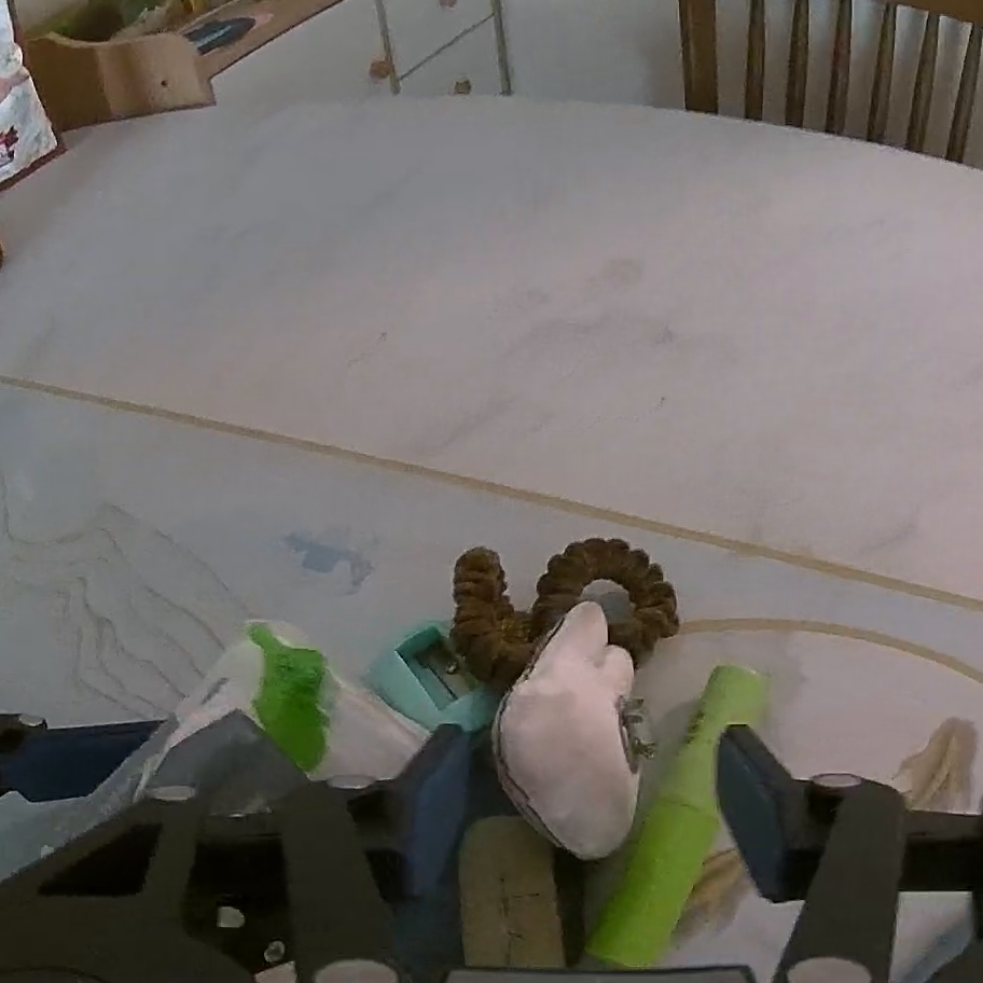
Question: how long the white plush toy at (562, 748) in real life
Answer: about 5.2 cm

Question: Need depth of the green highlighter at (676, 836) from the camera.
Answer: about 17.9 cm

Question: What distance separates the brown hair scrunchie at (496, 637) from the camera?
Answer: about 19.7 cm

